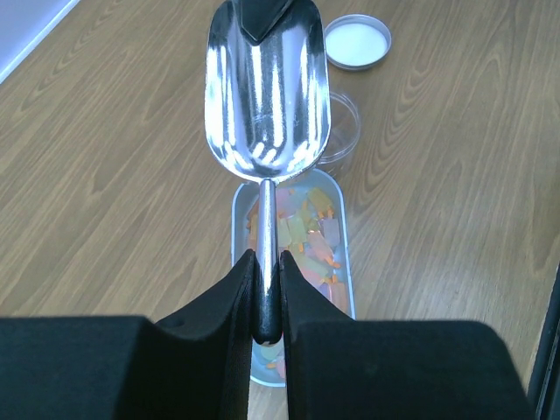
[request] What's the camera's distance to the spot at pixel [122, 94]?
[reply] Around 44.1 centimeters
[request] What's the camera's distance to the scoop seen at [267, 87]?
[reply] Around 17.9 centimeters
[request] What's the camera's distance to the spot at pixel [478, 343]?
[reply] Around 3.3 centimeters
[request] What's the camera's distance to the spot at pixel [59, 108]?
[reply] Around 44.3 centimeters
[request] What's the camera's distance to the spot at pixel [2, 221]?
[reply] Around 38.7 centimeters
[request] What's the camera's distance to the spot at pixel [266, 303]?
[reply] Around 12.0 centimeters
